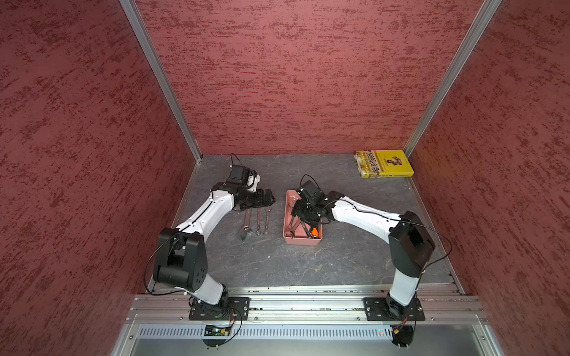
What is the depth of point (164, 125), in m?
0.95
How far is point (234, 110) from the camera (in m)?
1.04
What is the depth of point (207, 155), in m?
1.25
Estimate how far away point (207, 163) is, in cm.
120.4
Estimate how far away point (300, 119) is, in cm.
107.5
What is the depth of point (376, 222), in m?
0.52
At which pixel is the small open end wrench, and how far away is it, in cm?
(266, 232), 94.0 cm
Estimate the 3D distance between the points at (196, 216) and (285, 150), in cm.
79.7
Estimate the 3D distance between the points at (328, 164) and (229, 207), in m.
0.72
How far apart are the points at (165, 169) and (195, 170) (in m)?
0.28
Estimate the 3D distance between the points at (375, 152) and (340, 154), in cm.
19.3
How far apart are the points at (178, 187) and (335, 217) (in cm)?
82.1
